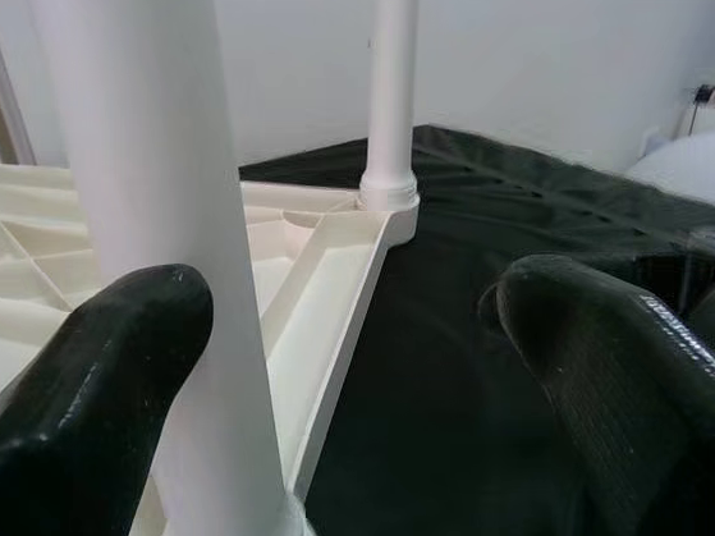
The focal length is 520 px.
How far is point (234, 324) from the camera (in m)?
0.11
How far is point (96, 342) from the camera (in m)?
0.07
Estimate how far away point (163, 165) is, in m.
0.10
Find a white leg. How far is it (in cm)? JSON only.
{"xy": [124, 14], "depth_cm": 9.1}
